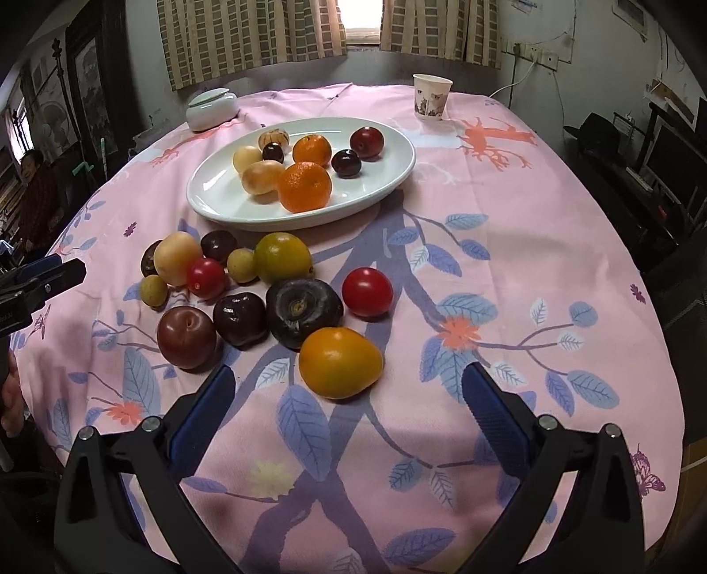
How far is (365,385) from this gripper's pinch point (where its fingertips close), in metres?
0.014

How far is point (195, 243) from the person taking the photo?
18.8 centimetres

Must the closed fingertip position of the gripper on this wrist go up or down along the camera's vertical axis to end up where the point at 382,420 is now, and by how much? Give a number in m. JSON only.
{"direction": "down", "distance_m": 0.034}

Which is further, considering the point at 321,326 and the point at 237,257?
the point at 237,257

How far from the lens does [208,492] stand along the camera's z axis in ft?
0.323

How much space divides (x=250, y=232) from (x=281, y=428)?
167 mm

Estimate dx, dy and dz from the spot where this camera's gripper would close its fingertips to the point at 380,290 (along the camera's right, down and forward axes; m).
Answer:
(0.017, -0.036, 0.031)

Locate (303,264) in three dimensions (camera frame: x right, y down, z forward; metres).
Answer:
(-0.030, -0.016, 0.177)

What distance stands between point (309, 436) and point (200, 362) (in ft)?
0.258

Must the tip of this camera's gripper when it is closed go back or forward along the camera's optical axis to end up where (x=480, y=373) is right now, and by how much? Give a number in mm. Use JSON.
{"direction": "back", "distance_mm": 36}

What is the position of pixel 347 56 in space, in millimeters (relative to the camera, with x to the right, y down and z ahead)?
(-13, -987, 840)

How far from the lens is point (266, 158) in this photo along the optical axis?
28.5 centimetres

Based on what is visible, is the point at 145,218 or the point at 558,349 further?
the point at 145,218

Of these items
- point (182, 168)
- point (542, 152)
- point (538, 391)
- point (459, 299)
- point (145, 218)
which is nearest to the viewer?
point (538, 391)

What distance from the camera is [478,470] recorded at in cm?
10.6

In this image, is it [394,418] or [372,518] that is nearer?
[372,518]

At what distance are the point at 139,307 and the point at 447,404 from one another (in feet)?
0.816

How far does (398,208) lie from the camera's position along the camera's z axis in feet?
0.776

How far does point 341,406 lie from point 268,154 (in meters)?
0.279

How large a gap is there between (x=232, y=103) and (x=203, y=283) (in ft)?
1.884

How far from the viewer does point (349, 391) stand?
0.127 m

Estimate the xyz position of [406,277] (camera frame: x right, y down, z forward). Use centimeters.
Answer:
(4.0, -0.8, 19.3)

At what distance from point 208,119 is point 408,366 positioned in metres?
0.660

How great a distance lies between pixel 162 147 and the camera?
0.471 metres

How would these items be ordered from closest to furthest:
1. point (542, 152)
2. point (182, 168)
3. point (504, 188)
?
point (504, 188)
point (542, 152)
point (182, 168)

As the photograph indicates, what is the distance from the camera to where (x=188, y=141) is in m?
0.469

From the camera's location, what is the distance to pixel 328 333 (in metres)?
0.134
